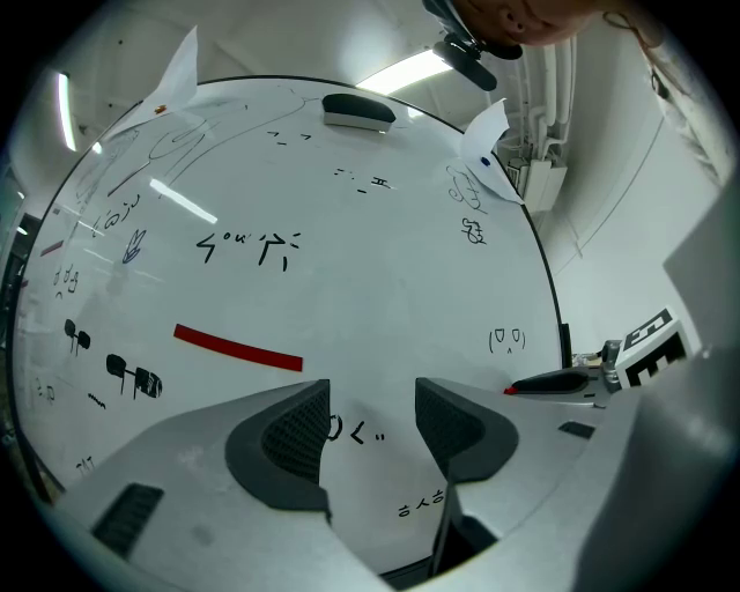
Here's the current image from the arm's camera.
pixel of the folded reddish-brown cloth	No folded reddish-brown cloth in this image
the red bar located at (237,348) range from camera (millimeters)	105
camera depth of the spot at (342,160) (millimeters)	183
